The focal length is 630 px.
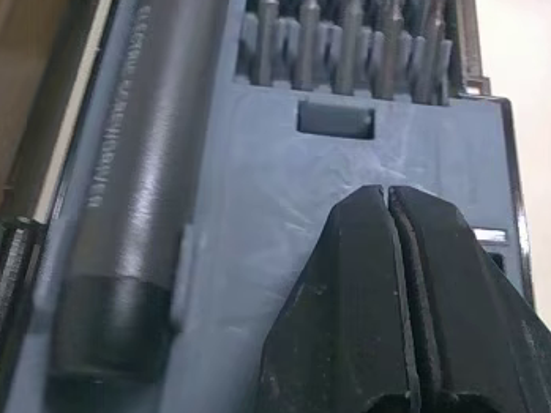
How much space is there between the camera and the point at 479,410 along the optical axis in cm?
5.7

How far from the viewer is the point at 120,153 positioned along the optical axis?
0.099 meters

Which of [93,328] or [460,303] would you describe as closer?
[460,303]

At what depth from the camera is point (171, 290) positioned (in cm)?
9.3

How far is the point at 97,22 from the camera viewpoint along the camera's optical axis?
0.130m

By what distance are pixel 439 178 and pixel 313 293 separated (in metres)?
0.042

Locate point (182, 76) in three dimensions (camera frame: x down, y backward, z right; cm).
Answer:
(-2.2, -10.6, -1.6)

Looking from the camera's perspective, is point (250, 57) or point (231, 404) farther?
point (250, 57)

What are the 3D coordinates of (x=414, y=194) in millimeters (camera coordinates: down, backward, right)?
(-2, -92, 21)

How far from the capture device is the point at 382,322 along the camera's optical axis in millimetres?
64

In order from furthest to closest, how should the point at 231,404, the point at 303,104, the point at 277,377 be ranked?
1. the point at 303,104
2. the point at 231,404
3. the point at 277,377

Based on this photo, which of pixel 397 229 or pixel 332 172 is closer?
pixel 397 229

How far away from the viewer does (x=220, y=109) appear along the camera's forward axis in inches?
4.31

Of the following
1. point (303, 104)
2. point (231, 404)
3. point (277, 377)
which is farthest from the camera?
point (303, 104)

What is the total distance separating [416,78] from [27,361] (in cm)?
7.9

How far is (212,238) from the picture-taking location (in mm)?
97

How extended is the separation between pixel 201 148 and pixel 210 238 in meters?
0.016

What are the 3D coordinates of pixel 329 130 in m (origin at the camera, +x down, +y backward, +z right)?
(-0.014, -0.111, 0.010)

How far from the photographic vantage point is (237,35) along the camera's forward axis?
0.117 metres

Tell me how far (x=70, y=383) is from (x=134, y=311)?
1.3 centimetres

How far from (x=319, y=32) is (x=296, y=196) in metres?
0.035

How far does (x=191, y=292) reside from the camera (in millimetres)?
93

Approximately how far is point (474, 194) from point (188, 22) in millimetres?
59
